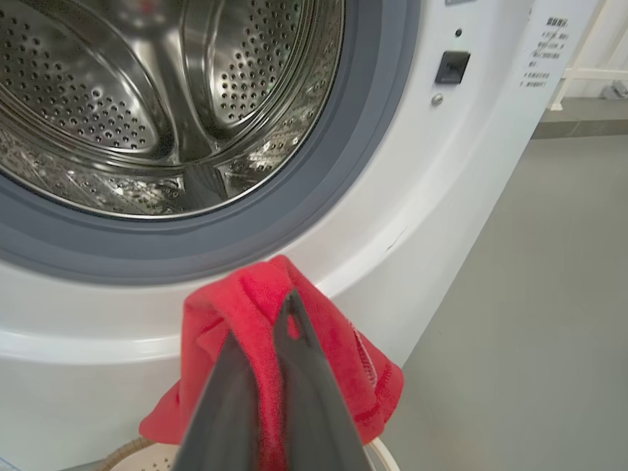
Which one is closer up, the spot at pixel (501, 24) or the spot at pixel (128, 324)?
spot at pixel (501, 24)

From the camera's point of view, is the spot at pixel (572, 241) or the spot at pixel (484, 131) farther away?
spot at pixel (572, 241)

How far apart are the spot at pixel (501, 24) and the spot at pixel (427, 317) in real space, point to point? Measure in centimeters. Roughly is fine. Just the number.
32

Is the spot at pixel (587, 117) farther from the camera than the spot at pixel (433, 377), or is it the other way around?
spot at pixel (587, 117)

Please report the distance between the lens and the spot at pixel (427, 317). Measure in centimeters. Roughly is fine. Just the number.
45

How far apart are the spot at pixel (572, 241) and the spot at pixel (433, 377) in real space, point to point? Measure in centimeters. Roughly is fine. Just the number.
56

